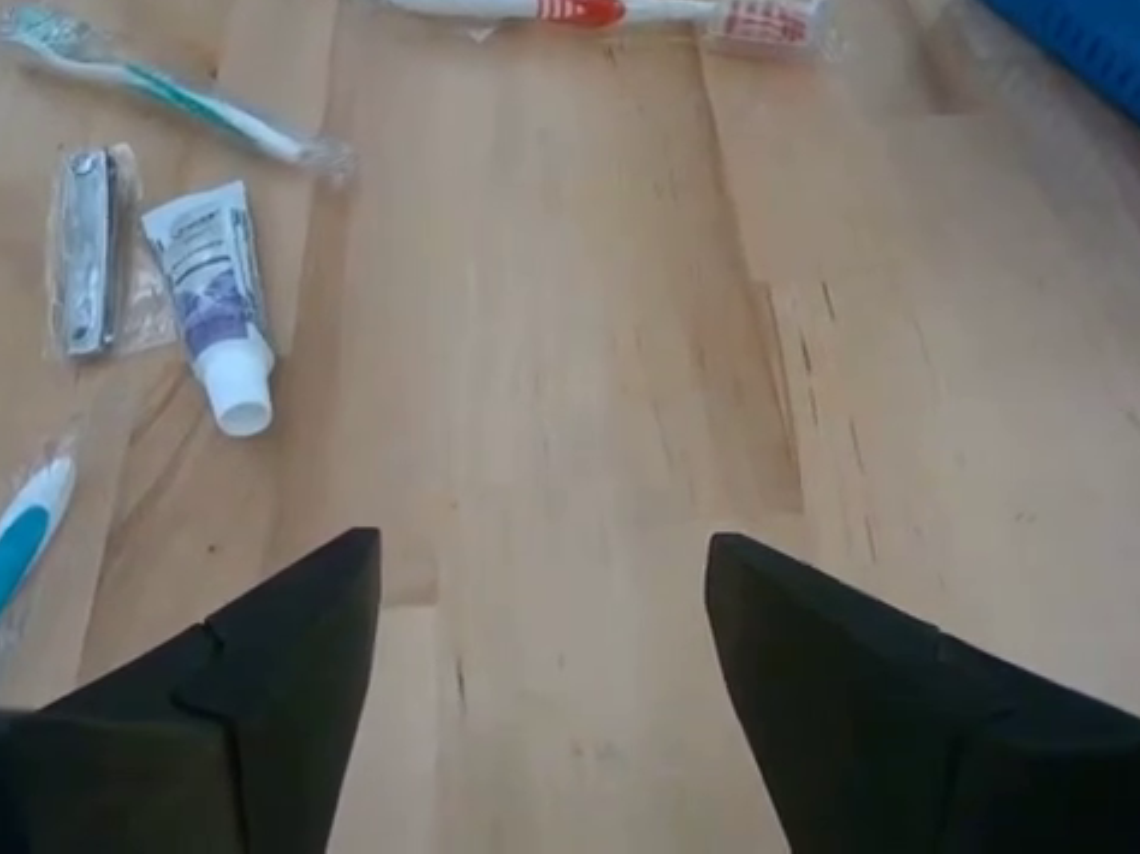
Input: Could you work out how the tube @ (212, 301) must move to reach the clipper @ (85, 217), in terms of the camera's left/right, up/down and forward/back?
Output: Left 2.2 inches, up 1.3 inches, forward 1.4 inches.
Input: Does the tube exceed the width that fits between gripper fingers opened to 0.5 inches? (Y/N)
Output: Y.
